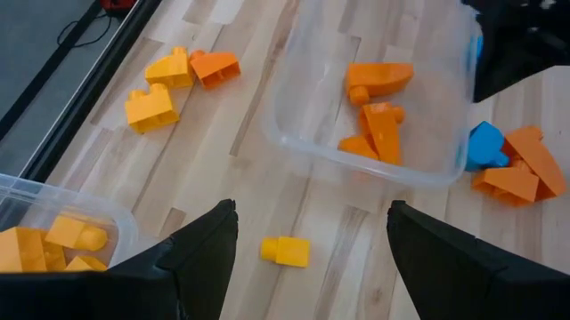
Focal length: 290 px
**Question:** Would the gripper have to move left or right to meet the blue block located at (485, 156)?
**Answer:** Right, as far as I can tell.

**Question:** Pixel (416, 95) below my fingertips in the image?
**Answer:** No.

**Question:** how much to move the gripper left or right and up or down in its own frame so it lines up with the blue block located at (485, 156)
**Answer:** Aligning the claw with the blue block located at (485, 156) in the gripper frame takes 25.0 centimetres right and 6.6 centimetres down.

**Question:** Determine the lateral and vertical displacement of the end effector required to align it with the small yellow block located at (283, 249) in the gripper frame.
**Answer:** It's 1.5 centimetres left and 15.7 centimetres down in the gripper's frame.

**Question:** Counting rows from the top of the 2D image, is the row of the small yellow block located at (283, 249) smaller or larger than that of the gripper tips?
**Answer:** The row number is larger for the small yellow block located at (283, 249).

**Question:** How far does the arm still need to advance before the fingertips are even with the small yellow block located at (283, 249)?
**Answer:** 18.8 centimetres in the pointing direction.

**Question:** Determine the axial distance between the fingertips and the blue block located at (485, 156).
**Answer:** 26.0 centimetres from the fingertips.

